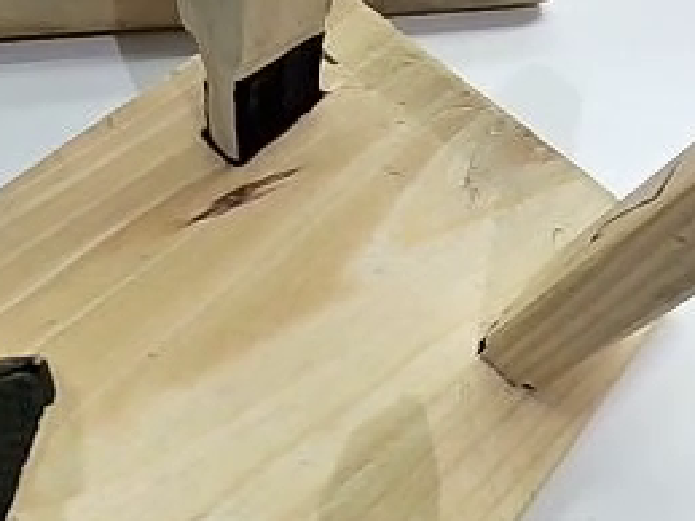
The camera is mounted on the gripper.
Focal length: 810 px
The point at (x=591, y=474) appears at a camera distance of 20.7 centimeters.
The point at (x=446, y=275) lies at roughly 20.5 centimeters from the camera.
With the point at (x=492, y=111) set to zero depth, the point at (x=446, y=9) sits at 4.4 centimeters.
